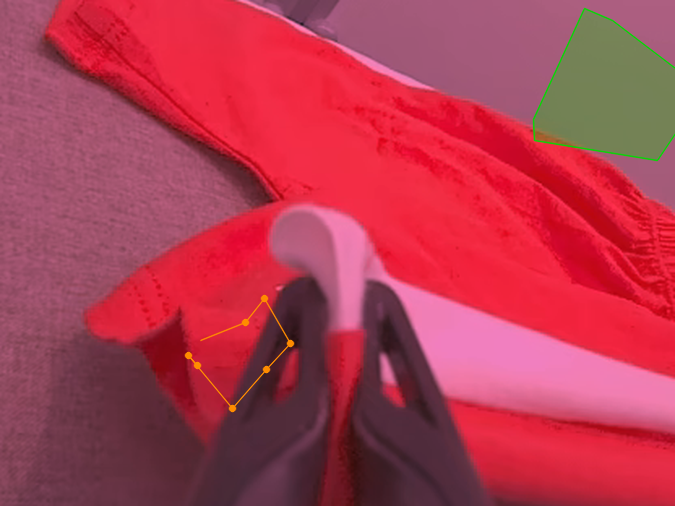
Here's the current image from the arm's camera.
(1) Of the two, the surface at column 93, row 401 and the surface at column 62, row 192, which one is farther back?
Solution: the surface at column 62, row 192
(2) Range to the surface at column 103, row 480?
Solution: 17.2 cm
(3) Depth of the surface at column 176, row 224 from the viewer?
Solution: 23.6 cm
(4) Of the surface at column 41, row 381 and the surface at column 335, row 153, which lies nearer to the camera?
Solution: the surface at column 41, row 381
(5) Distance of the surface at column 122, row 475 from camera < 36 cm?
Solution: yes
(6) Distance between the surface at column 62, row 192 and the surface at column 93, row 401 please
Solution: 6.5 cm
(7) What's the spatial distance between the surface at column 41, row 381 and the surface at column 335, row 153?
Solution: 14.5 cm
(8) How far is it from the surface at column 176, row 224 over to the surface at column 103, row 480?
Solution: 8.7 cm
